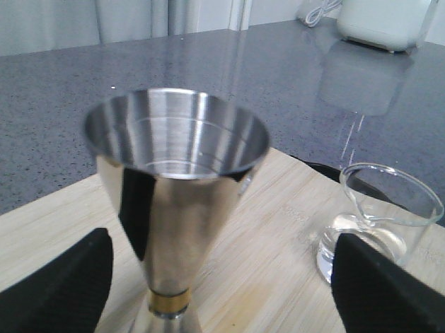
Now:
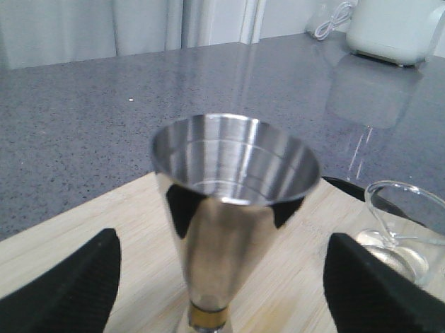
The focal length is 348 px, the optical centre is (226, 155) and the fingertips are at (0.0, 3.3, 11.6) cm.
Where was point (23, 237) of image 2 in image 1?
out of view
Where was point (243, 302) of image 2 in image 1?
[216, 289]
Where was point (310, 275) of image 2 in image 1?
[288, 259]
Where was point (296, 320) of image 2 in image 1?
[272, 304]
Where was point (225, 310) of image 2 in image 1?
[185, 294]
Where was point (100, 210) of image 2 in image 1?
[72, 197]
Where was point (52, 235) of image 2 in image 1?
[22, 223]
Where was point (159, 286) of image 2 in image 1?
[131, 274]
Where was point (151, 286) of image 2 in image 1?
[122, 274]
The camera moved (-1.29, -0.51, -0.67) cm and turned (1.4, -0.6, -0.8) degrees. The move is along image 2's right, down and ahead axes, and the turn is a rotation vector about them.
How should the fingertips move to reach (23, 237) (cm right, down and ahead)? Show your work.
In image 1: out of view, so can't triangulate
Estimated depth ≈ 20.7 cm
Right of the camera ≈ -11.9 cm
Down from the camera ≈ 4.8 cm
Offset = (right, down, depth) − fingertips = (-11.9, 4.8, 20.7) − (0.0, 3.3, 11.6) = (-11.9, 1.5, 9.1) cm
Would the fingertips close on that exact spot? no
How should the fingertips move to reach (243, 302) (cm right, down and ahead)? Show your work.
In image 1: (216, 289)
Lens distortion: small
With the camera's turn undone = (216, 289) rotated by (-1.4, 0.6, 0.8) degrees = (218, 299)
Disparity in x = 218 − 243 = -25 px
Pixels from centre = 218 − 226 = -8 px
Depth = (focal length × move right − pixels from centre × move ahead) ÷ disparity = (348 × (-1.29) − (-8) × (-0.67)) ÷ (-25) = (-448.92 − 5.36) ÷ (-25) = -454.28 ÷ (-25) = 18.2 cm
Right of the camera = (x − centre x) × depth ÷ focal length = (243 − 226) × 18.2 ÷ 348 = 0.9 cm
Down from the camera = (y − centre y) × depth ÷ focal length = (302 − 155) × 18.2 ÷ 348 = 7.7 cm
Offset = (right, down, depth) − fingertips = (0.9, 7.7, 18.2) − (0.0, 3.3, 11.6) = (0.9, 4.4, 6.6) cm
Would the fingertips close on that exact spot? no
